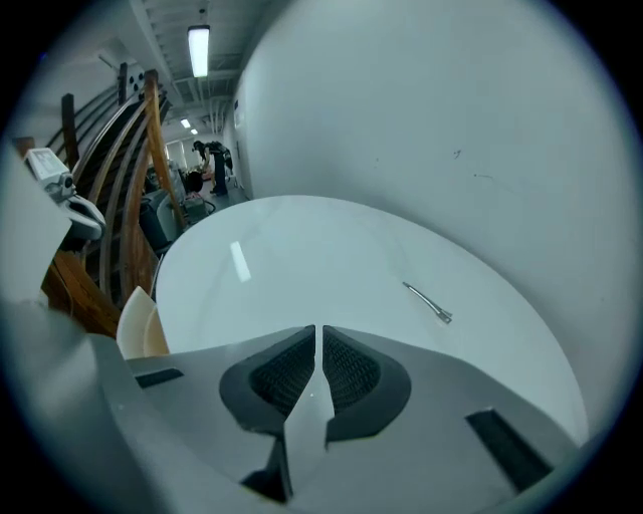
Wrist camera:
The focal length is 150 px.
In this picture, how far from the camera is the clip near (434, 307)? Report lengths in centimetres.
18.7 cm
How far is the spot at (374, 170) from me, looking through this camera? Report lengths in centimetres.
47.2 cm
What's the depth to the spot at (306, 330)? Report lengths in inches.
4.0 in
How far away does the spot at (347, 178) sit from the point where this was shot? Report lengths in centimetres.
59.1 cm
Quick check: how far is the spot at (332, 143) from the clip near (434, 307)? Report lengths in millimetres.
712 mm
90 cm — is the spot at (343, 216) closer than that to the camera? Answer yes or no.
Yes
